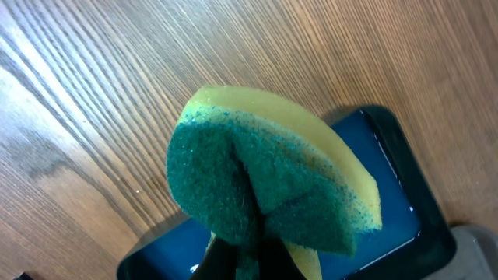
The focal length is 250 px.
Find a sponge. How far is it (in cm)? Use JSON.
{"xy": [270, 179], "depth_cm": 7.1}
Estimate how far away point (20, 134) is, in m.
0.22
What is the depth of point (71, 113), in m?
0.21
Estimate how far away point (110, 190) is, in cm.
23.7
